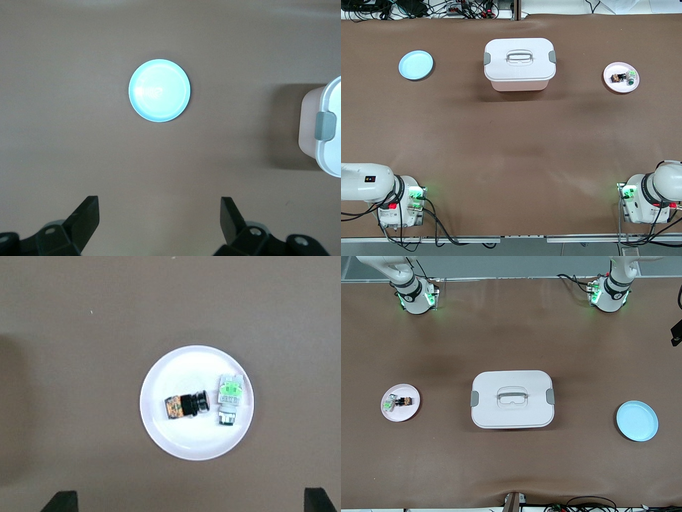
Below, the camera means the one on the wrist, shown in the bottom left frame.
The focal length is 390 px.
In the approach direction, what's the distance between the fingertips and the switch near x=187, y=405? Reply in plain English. Along the gripper's pointing direction, the switch near x=187, y=405 lies ahead of the fingertips by 17 in.
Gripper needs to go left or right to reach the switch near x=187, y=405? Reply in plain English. Relative to the end effector, the switch near x=187, y=405 falls on the left.
